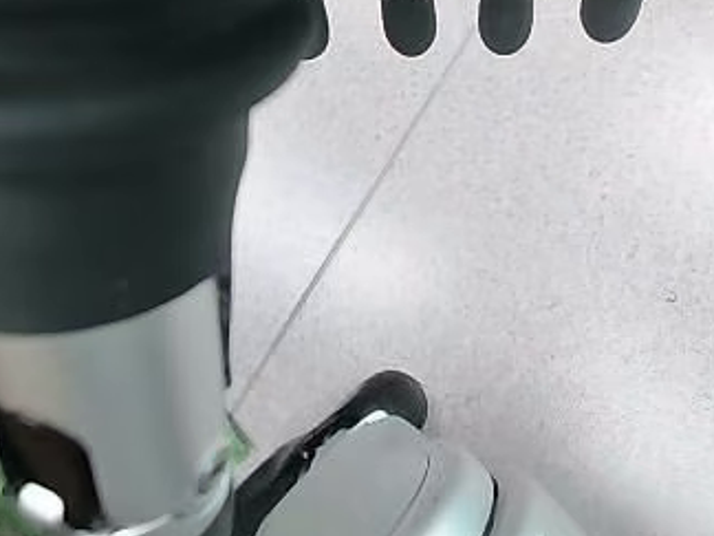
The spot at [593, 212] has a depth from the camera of 48.6 cm.
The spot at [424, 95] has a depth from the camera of 50.7 cm.
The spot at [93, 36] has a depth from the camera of 5.1 cm.
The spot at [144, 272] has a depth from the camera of 6.6 cm.
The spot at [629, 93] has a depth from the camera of 48.5 cm.
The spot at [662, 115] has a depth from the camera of 48.1 cm.
